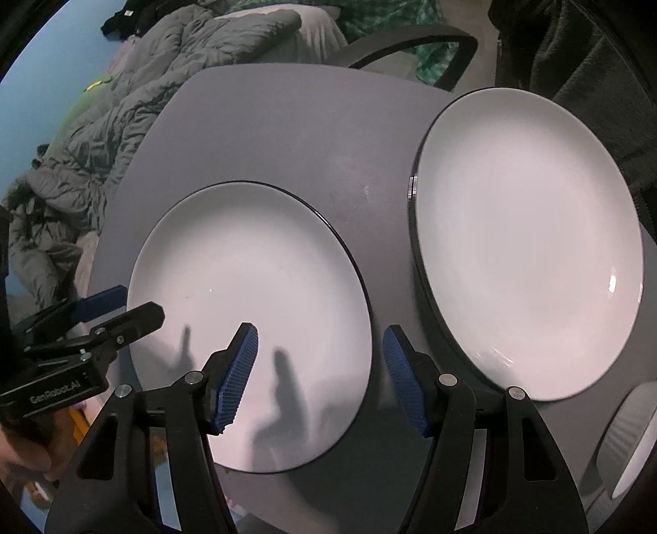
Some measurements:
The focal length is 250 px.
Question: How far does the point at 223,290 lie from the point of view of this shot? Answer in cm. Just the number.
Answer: 15.7

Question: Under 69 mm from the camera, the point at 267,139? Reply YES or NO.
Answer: NO

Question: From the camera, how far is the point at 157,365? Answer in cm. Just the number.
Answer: 15.0

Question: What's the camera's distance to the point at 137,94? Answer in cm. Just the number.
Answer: 42.4

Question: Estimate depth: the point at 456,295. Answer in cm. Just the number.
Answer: 10.4

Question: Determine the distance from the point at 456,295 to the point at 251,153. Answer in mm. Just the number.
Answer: 165

